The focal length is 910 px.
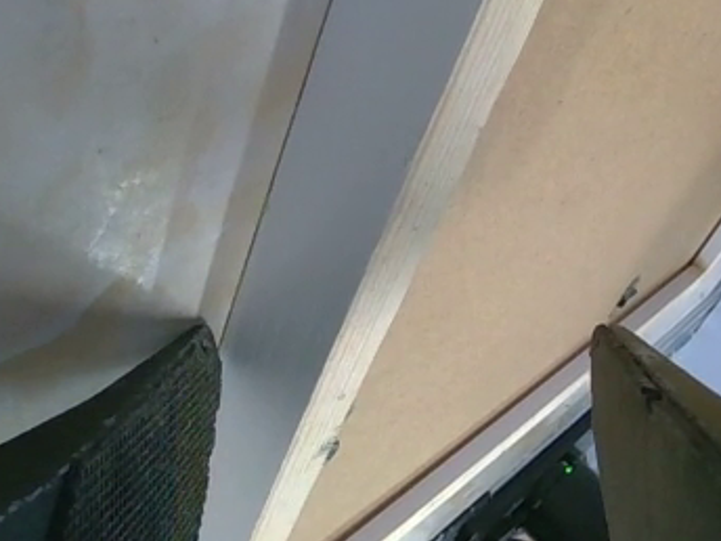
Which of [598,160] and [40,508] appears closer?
[40,508]

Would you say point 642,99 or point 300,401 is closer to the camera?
point 300,401

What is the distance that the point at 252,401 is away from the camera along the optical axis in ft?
0.517

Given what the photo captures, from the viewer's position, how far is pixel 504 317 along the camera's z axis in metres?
0.256

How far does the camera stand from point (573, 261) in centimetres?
27.4

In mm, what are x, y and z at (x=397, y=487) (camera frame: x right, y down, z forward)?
(12, 66, 282)

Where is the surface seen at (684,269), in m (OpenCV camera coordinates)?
(0.159, -0.001, 0.436)

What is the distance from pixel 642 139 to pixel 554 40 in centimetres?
9.3

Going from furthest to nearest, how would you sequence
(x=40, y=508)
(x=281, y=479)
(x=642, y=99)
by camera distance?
1. (x=642, y=99)
2. (x=281, y=479)
3. (x=40, y=508)

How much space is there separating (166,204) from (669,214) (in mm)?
257

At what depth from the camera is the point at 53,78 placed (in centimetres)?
9.0

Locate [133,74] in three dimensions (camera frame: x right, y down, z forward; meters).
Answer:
(-0.024, -0.021, 0.098)

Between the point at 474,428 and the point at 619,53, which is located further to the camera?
the point at 474,428

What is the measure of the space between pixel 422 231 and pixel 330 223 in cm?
1.4

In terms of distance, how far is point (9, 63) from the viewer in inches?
3.36

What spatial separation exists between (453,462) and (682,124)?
13.4 cm

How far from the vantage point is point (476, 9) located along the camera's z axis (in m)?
0.103

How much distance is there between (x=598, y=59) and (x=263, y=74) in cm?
9.8

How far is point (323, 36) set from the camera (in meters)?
0.118

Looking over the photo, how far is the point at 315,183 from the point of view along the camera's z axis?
0.423 feet

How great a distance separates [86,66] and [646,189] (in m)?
0.226

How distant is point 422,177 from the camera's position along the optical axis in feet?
0.396

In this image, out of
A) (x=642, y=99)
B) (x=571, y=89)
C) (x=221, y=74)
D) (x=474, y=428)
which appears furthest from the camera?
(x=474, y=428)
